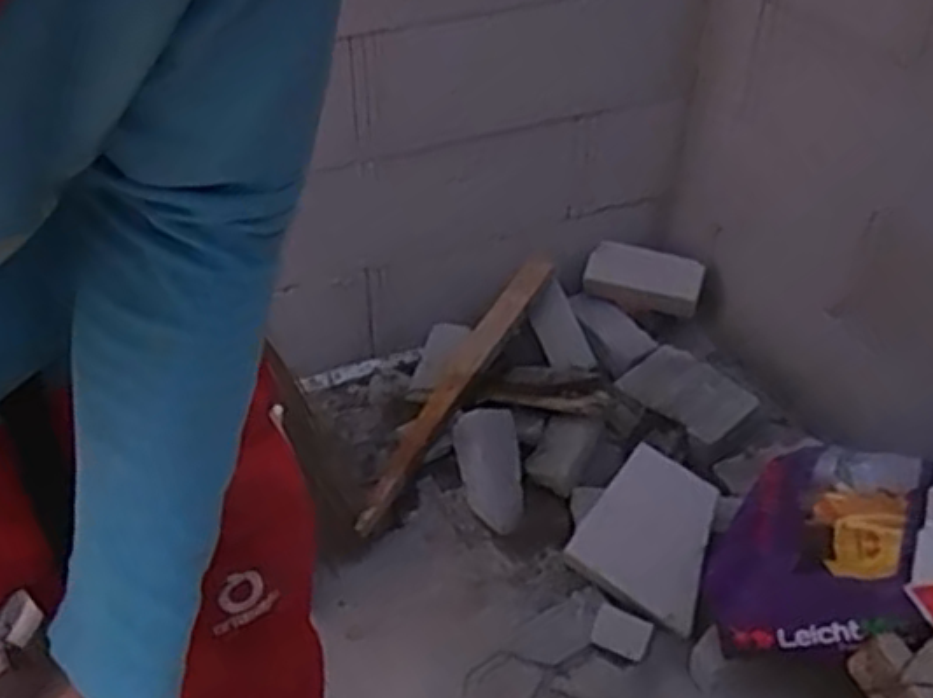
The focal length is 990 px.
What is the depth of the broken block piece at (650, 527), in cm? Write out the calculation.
Edge pixels: (565, 545), (693, 623)
True size ~ 20.6 cm
Size in pixels = sqrt((693 - 565)**2 + (623 - 545)**2) = 150 px
Depth = focal length * true size / size in pixels = 990 * 20.6 / 150 = 136.0 cm
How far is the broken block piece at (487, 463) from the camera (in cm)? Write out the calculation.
Edge pixels: (478, 408), (504, 535)
True size ~ 19.3 cm
Size in pixels = sqrt((504 - 478)**2 + (535 - 408)**2) = 130 px
Depth = focal length * true size / size in pixels = 990 * 19.3 / 130 = 147.0 cm
